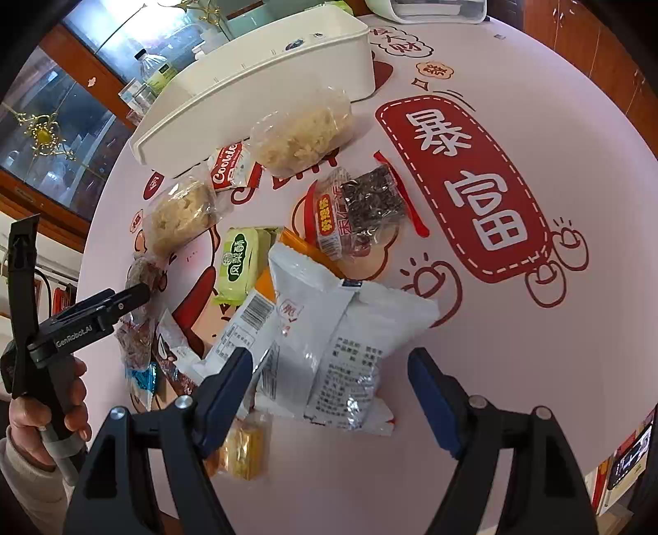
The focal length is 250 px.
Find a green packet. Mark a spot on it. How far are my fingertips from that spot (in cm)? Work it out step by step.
Where the fingertips would meet: pixel (332, 352), depth ≈ 12.9 cm
Green packet: pixel (245, 250), depth ≈ 18.3 cm
Forward = object depth - fingertip depth = 18.3 - 12.9 = 5.4 cm
Right of the fingertips ≈ -6.5 cm
Down from the fingertips ≈ -6.2 cm
Straight-line distance = sqrt(forward^2 + right^2 + down^2) = sqrt(5.4^2 + (-6.5)^2 + (-6.2)^2) = 10.5 cm
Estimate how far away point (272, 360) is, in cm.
11.3
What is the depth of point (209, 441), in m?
0.061
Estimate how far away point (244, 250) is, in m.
0.183
